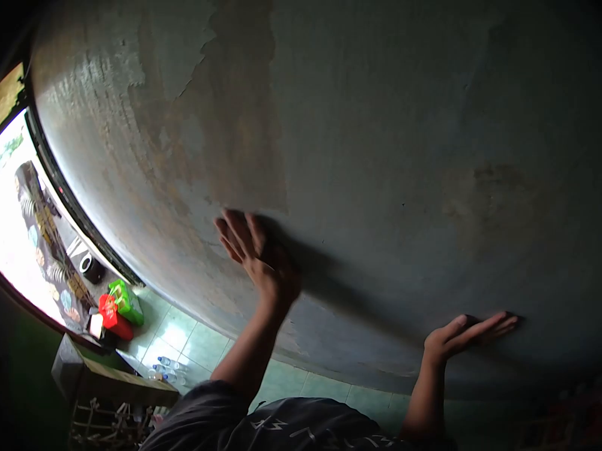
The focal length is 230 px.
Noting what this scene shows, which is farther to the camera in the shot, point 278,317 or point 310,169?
point 278,317

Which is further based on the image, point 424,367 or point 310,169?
point 424,367

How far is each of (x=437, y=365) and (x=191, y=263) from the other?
601 mm

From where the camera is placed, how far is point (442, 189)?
0.166 m

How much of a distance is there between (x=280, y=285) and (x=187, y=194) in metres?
0.197

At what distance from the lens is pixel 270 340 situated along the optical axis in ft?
1.204

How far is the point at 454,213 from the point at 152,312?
1.924m

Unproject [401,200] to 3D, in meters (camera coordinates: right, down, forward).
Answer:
(0.090, -0.023, 0.195)

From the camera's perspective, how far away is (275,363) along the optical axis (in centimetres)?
128.3

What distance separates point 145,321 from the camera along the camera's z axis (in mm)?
1398

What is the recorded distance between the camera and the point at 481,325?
255 millimetres

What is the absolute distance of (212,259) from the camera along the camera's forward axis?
47.5cm

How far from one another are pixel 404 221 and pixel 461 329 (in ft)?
0.779

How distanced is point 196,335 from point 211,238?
1416 mm

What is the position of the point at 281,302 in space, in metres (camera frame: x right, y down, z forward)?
(-0.032, 0.117, 0.343)

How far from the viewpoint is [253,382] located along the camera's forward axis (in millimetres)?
351

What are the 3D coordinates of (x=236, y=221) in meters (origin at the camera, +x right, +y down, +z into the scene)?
(-0.086, -0.005, 0.302)

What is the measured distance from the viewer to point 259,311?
354 mm

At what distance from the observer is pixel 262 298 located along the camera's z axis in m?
0.352

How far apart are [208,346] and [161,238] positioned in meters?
1.230
